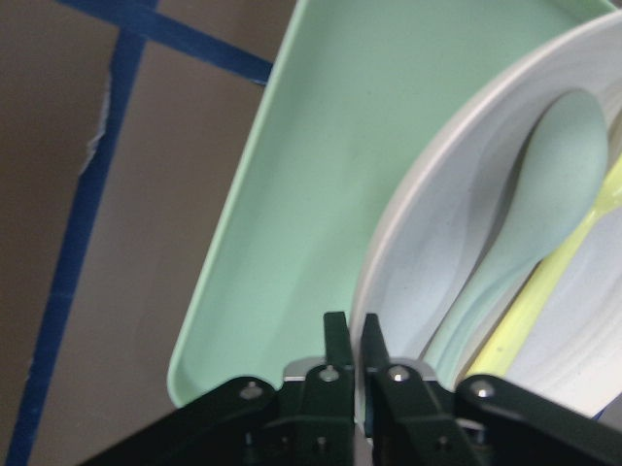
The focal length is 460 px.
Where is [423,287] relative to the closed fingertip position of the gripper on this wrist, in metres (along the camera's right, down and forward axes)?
(0.027, -0.018, 0.009)

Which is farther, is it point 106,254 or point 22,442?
point 22,442

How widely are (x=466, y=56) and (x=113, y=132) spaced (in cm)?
17.1

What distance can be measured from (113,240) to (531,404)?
178mm

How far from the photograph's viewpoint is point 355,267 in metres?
0.260

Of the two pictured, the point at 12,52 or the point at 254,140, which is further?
the point at 254,140

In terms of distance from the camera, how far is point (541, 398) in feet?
0.329

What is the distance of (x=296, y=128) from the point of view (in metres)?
0.213

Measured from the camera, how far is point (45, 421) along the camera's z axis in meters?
0.230

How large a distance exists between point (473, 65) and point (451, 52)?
0.016 meters

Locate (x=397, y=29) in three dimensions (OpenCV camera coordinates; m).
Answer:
(0.037, -0.094, 0.211)

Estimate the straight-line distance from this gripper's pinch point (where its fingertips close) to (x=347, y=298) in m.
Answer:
0.109

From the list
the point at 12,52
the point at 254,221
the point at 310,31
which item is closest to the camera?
the point at 12,52

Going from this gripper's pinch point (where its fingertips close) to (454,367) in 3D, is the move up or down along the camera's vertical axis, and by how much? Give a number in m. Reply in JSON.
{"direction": "down", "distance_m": 0.019}

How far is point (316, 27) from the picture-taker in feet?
0.646

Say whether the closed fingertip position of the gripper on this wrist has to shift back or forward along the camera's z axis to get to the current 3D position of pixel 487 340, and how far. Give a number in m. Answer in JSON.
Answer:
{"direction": "forward", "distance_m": 0.037}

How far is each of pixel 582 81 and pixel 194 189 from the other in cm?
15.8

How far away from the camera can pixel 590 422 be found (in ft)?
0.303

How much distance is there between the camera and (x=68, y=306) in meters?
0.210

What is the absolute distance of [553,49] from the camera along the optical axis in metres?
0.127

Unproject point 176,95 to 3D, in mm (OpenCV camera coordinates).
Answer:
(-59, -57, 189)

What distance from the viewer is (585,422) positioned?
92mm

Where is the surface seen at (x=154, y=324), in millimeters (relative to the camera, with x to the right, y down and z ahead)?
(-83, 47, 230)

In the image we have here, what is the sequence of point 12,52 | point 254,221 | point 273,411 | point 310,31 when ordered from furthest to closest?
point 254,221, point 310,31, point 12,52, point 273,411

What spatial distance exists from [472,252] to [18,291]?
193 mm

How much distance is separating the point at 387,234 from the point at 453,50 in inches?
5.51
